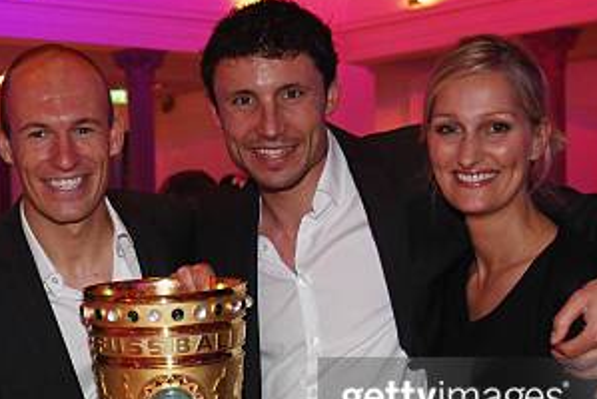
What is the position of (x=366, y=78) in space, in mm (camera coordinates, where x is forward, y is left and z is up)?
(14584, -788, 1409)

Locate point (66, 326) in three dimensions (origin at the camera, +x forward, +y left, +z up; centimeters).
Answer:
(229, 44, -24)

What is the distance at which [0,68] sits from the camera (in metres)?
14.7

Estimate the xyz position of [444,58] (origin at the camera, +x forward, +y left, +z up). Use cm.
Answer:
(226, -26, 25)

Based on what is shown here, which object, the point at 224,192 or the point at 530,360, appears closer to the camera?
the point at 530,360

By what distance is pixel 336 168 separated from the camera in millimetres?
2546

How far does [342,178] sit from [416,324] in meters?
0.36

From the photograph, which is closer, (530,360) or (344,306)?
(530,360)

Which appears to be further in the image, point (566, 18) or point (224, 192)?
point (566, 18)

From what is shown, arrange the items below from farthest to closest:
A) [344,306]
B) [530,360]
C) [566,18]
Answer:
[566,18], [344,306], [530,360]

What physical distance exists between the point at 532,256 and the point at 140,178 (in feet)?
37.2

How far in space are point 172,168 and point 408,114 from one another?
18.4ft

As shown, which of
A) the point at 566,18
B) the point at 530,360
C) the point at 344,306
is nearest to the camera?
the point at 530,360

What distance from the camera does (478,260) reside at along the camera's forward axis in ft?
7.40

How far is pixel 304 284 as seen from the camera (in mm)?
2431

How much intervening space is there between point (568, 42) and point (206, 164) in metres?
7.44

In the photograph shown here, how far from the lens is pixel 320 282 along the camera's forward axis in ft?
8.00

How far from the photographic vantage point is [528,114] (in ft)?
7.11

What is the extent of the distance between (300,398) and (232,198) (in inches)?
18.4

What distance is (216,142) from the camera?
18.4 metres

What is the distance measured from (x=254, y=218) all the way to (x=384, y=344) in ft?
1.22

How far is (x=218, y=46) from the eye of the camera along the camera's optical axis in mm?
2446

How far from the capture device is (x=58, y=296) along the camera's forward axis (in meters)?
2.32
